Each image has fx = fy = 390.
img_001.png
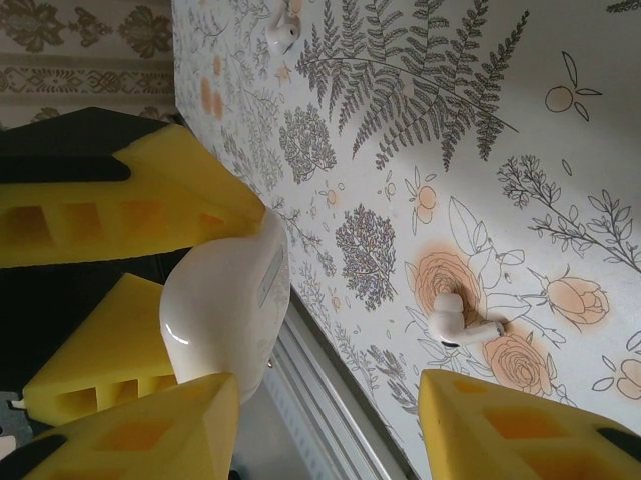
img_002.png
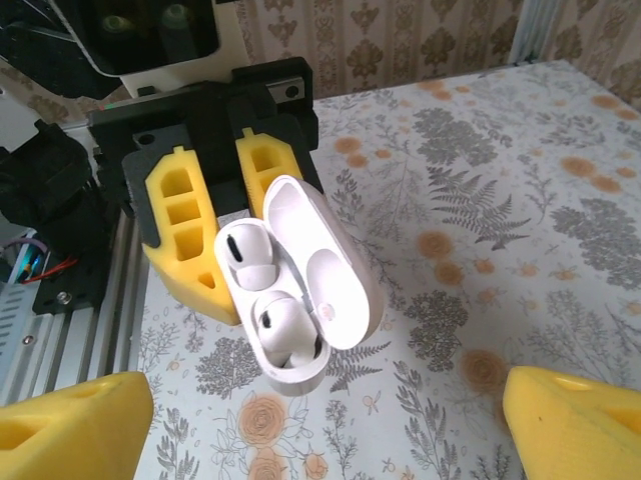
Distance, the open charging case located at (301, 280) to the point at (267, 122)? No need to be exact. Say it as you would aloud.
seven centimetres
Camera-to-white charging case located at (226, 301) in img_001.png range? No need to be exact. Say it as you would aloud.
nine centimetres
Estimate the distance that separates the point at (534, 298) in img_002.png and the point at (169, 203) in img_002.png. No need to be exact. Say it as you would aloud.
thirty-six centimetres
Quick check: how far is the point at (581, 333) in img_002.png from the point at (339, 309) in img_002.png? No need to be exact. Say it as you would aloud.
thirty-four centimetres
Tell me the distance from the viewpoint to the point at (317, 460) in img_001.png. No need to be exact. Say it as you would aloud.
thirty-five centimetres
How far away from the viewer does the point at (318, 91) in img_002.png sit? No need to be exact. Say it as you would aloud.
seventy-four centimetres
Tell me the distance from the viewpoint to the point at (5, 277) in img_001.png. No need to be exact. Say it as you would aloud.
twelve centimetres
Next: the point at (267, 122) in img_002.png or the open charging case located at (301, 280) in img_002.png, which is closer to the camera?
the open charging case located at (301, 280) in img_002.png
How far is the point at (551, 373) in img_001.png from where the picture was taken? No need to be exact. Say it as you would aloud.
fourteen centimetres
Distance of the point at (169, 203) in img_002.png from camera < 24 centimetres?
yes
